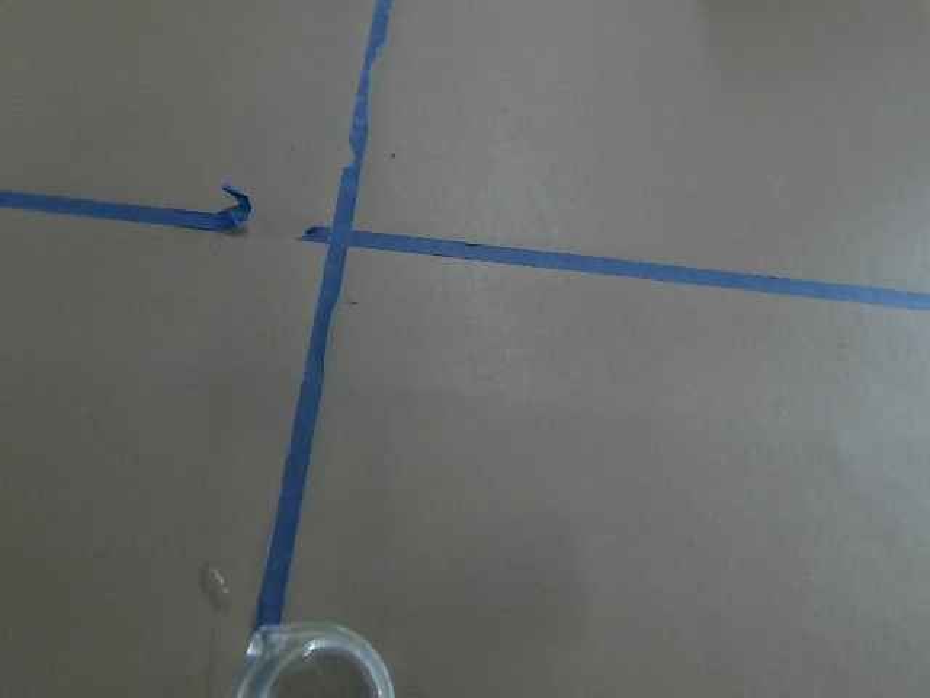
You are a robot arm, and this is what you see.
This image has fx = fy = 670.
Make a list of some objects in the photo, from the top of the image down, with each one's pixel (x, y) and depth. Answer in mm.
- blue tape strip: [231, 218]; 341 mm
- blue tape strip: [384, 242]; 346 mm
- blue tape strip: [282, 541]; 276 mm

